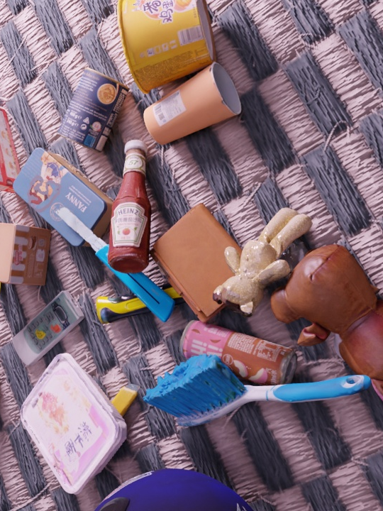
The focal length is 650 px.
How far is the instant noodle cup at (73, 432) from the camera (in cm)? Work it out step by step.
Endpoints: (33, 386), (107, 463)
True size ≈ 15.9 cm
Size in the image = √((107 - 33)² + (463 - 386)²) = 107 px
Distance = focal length × true size / size in the image = 650 × 15.9 / 107 = 96.6 cm
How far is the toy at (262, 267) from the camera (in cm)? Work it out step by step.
Endpoints: (301, 213), (217, 302)
True size ≈ 15.3 cm
Size in the image = √((301 - 217)² + (302 - 213)²) = 122 px
Distance = focal length × true size / size in the image = 650 × 15.3 / 122 = 81.5 cm
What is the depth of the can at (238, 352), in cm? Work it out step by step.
Endpoints: (180, 337), (294, 372)
True size ≈ 15.8 cm
Size in the image = √((294 - 180)² + (372 - 337)²) = 119 px
Distance = focal length × true size / size in the image = 650 × 15.8 / 119 = 86.3 cm
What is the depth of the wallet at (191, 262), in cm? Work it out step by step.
Endpoints: (163, 234), (223, 306)
True size ≈ 12.7 cm
Size in the image = √((223 - 163)² + (306 - 234)²) = 94 px
Distance = focal length × true size / size in the image = 650 × 12.7 / 94 = 87.8 cm
